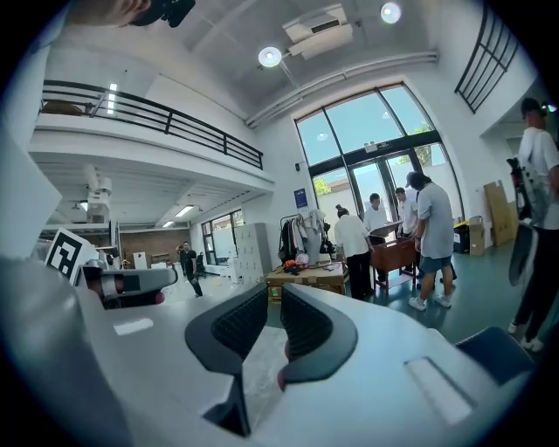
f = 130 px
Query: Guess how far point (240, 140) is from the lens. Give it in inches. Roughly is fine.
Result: 116in from the camera.
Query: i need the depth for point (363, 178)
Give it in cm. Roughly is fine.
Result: Around 258cm.
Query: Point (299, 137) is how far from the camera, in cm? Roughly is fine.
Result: 319cm or so.
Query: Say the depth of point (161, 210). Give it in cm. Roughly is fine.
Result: 350cm.
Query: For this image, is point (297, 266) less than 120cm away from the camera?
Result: no
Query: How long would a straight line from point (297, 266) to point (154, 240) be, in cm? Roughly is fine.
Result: Roughly 630cm.
